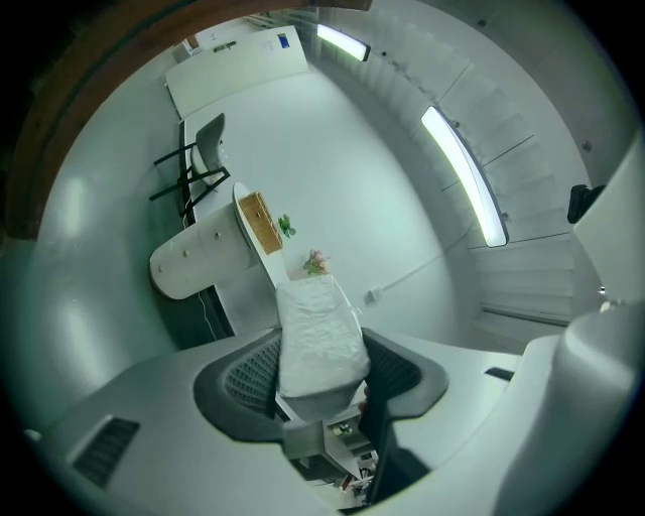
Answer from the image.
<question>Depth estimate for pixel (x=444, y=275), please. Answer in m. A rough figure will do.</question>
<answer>Around 1.3 meters.</answer>
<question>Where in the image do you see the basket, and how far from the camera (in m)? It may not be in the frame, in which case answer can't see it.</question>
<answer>(x=260, y=223), 0.7 meters</answer>
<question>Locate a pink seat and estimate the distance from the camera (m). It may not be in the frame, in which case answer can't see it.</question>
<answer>can't see it</answer>
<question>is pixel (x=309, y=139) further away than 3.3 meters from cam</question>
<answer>No.</answer>
